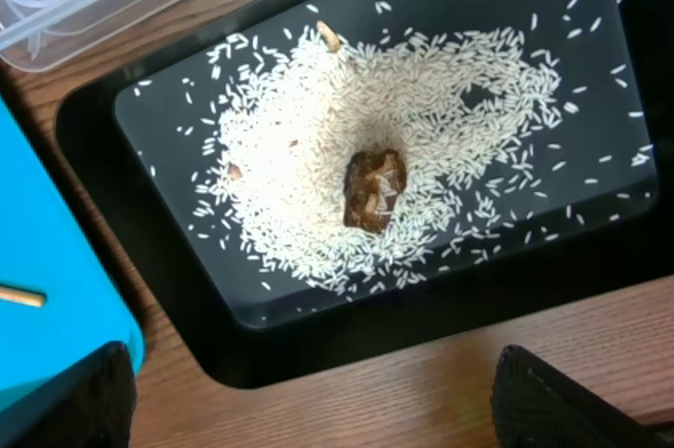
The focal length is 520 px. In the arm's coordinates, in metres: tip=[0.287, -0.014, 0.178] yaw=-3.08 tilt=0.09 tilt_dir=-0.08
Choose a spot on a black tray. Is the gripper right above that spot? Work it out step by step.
Black tray: at (263, 335)
Spot straight below the gripper: (345, 106)
Gap right in the picture ≈ -0.046 m
Gap up in the picture ≈ -0.147 m
Picture right, in the arm's axes = (cos(yaw), sin(yaw)) = (cos(-3.08), sin(-3.08)) = (-0.998, -0.062)
Picture up, in the arm's axes = (-sin(yaw), cos(yaw)) = (0.062, -0.998)
Move = gap right × picture right + gap up × picture up = -0.046 × (-0.998, -0.062) + (-0.147) × (0.062, -0.998) = (0.037, 0.150) m
New position = tip + move = (0.287, -0.014) + (0.037, 0.150) = (0.324, 0.136) m
Distance to move = √(0.037² + 0.150²) = 0.154 m
Lined up (within 0.02 m)? 0.154 ≥ 0.02, so no
